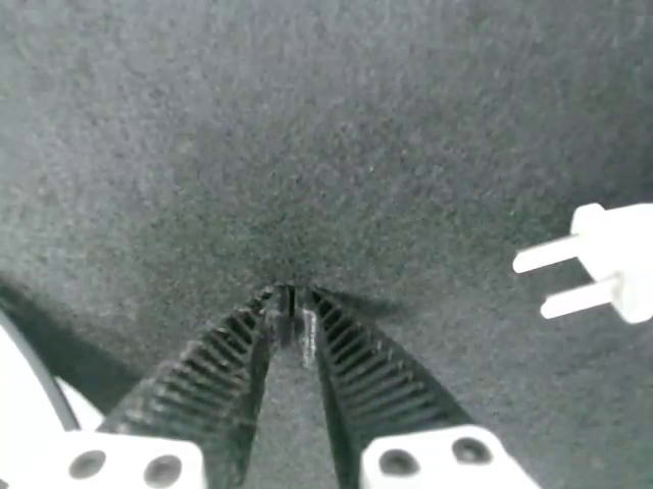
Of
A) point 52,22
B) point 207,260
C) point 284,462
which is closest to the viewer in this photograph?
point 52,22

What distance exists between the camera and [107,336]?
0.12m

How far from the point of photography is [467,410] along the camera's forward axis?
128mm

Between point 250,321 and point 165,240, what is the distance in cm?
2.8

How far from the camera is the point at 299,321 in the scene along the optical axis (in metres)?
0.12

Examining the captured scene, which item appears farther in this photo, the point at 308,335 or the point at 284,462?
the point at 284,462

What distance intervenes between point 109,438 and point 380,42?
84mm

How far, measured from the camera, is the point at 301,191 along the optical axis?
0.336 feet

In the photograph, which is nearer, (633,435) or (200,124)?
(200,124)

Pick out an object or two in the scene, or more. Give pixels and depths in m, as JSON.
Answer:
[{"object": "white two-prong plug", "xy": [592, 267], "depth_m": 0.094}]

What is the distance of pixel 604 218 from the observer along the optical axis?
0.09m

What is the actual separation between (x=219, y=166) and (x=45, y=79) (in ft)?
0.13

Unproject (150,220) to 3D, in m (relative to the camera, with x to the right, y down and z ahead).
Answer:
(-0.039, -0.004, 0.108)

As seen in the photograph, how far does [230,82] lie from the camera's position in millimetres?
93

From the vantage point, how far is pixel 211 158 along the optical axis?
10.0cm

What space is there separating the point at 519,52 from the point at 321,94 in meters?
0.04

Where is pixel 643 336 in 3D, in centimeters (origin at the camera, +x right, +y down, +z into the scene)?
(7.9, 2.4, 11.4)

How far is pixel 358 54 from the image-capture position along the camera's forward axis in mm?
90
